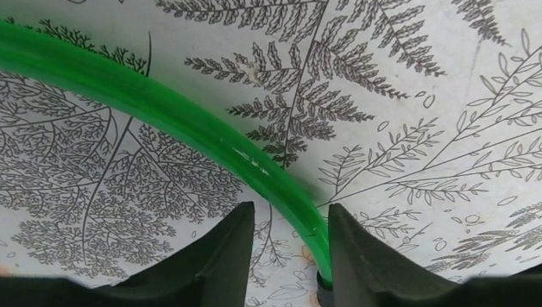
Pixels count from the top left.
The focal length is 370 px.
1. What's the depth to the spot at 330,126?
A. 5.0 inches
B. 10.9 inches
A
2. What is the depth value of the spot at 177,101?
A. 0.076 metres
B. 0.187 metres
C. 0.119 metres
C
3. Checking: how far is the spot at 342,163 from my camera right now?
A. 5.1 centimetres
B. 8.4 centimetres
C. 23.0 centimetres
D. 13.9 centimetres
D
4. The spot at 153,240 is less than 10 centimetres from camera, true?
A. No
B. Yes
A
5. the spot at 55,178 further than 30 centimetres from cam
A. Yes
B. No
B
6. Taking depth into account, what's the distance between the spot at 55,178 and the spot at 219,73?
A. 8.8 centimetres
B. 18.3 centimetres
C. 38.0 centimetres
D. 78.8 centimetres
A
